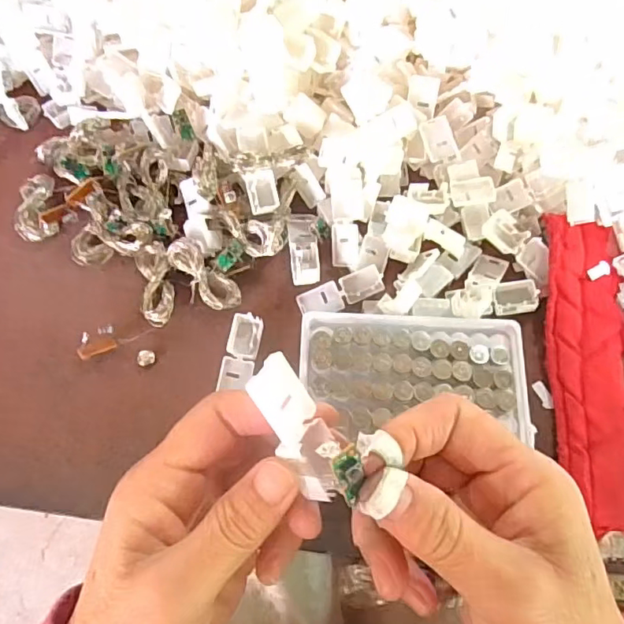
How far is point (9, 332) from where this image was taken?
1.131 feet

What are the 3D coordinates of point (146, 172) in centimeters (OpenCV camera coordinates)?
(-11.5, -9.7, 37.3)

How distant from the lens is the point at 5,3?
16.36 inches

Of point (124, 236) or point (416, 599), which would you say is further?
point (124, 236)

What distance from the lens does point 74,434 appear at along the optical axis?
322 millimetres

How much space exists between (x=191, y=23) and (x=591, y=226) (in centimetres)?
30.3

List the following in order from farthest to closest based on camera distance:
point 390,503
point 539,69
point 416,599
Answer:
point 539,69
point 416,599
point 390,503

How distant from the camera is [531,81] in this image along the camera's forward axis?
0.358m

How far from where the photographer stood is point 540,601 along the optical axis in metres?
0.165

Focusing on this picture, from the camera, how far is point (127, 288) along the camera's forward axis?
1.171 feet

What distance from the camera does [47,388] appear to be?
330mm

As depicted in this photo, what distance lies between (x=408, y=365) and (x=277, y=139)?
172 mm

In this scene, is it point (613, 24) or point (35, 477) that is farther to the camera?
point (613, 24)

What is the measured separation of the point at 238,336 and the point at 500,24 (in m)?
0.268

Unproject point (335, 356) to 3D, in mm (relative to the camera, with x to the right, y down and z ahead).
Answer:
(14, 26, 314)

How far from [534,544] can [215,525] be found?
10.7 centimetres

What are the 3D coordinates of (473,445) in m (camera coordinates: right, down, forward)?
(0.057, 0.047, 0.191)

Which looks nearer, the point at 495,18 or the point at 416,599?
the point at 416,599

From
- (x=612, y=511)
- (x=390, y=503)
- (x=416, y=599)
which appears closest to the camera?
(x=390, y=503)

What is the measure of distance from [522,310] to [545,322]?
1.6cm

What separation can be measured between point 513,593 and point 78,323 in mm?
291

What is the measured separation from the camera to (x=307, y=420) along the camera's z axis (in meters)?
0.194

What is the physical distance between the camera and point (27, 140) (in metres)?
0.411
